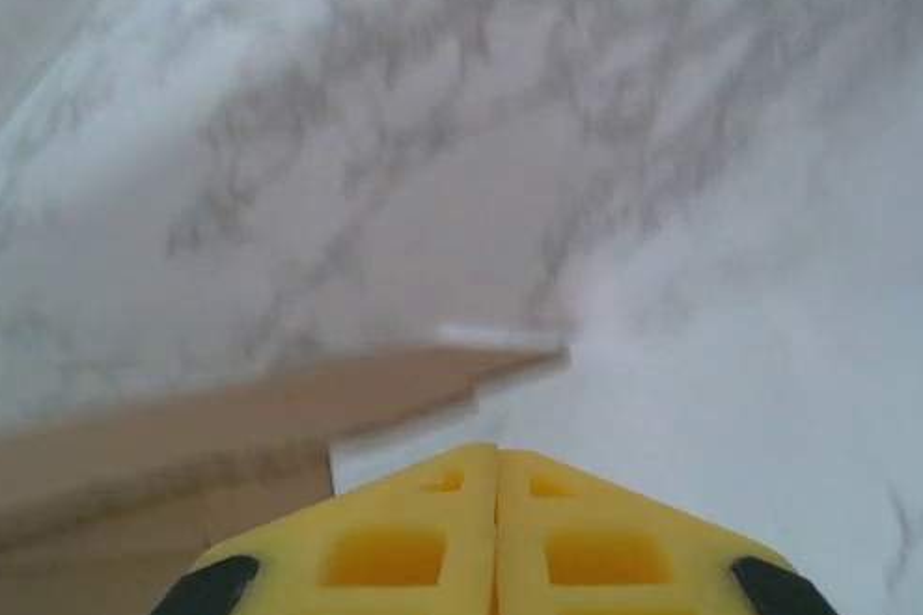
Move the end effector until it points at the box near 90,511 — how far in each direction, sideways and vertical? Tell me briefly.
The move is 0.187 metres left and 0.196 metres down.

In the direction the fingers point, how far is the box near 90,511 ahead of the jaws? Tell me briefly.
About 0.172 metres along the axis.

